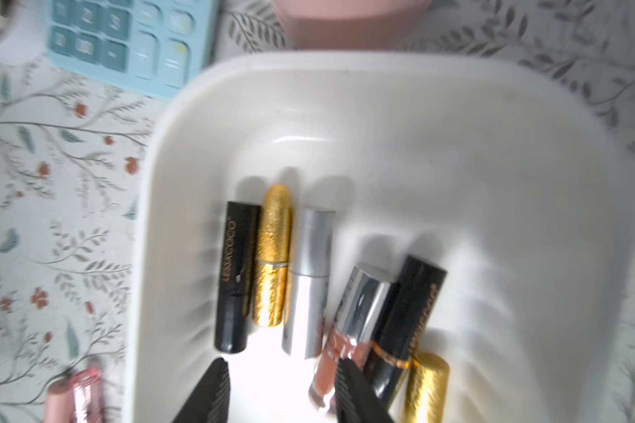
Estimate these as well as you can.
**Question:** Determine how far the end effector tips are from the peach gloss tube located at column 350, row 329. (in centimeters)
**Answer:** 6 cm

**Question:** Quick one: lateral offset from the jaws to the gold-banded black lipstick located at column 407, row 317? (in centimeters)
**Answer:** right by 6 cm

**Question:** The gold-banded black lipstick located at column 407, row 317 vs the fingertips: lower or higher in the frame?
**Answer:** higher

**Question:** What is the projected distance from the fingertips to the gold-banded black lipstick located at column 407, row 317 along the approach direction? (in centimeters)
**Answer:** 4 cm

